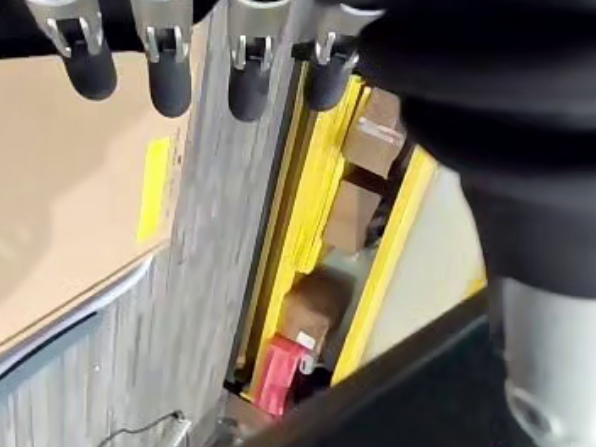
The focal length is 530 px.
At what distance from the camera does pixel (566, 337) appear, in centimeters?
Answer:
Roughly 8.0 centimeters.
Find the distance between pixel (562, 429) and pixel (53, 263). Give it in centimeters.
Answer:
It's about 41.7 centimeters.
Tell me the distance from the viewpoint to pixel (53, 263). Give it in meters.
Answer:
Roughly 0.427 meters from the viewpoint.
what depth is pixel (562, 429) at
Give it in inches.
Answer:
Somewhere near 3.7 inches.
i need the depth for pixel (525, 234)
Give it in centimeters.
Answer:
Depth: 7.3 centimeters.
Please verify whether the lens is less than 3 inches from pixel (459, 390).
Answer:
No
